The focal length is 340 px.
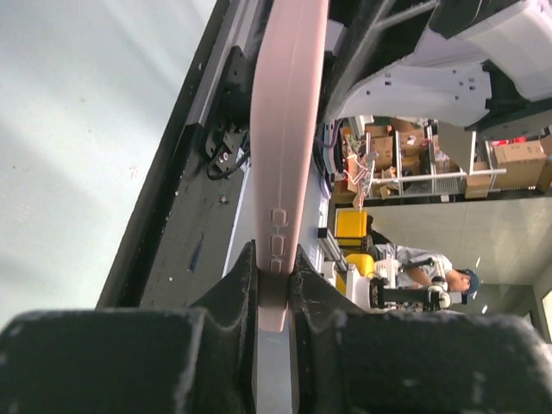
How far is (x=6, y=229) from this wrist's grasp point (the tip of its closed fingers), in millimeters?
182

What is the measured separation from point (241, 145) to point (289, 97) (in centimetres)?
43.1

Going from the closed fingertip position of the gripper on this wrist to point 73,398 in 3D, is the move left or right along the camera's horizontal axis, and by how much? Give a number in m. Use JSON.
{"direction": "left", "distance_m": 0.016}

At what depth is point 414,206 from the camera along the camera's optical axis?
4.628m

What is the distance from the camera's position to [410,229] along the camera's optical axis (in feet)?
15.894

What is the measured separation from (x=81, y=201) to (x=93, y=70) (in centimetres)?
11.0

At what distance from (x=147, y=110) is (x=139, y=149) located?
0.042 meters

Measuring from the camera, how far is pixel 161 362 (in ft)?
0.108

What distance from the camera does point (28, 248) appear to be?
22.3 cm

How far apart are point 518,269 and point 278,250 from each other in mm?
5630

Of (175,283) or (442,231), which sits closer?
(175,283)

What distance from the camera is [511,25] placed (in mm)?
268

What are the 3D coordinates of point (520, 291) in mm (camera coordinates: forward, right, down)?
(4786, 3467, 1182)

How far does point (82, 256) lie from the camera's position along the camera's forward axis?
0.259 m

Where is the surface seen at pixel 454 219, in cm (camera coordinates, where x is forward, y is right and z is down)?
(451.6, 236.0, 13.3)

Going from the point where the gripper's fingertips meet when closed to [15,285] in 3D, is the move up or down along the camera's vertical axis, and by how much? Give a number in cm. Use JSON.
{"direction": "down", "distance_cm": 3.1}

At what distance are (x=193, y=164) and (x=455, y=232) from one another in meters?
4.927

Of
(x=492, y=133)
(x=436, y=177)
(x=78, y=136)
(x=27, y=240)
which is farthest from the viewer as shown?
(x=436, y=177)

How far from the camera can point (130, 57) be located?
31.4 centimetres

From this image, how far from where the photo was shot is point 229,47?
0.490 m

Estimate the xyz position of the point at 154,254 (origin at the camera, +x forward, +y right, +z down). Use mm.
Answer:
(329, -122, 43)

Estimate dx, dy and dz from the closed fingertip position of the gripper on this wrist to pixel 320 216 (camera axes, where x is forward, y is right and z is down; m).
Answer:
(0.750, 0.112, -0.001)

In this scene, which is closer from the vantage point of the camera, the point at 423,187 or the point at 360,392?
the point at 360,392

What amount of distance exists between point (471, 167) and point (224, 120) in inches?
35.04

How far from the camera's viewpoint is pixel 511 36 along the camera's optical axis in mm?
280

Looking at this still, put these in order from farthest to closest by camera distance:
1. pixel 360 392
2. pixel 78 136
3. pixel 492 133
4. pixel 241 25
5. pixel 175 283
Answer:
pixel 241 25 > pixel 492 133 > pixel 175 283 > pixel 78 136 > pixel 360 392

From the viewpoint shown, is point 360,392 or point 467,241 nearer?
point 360,392
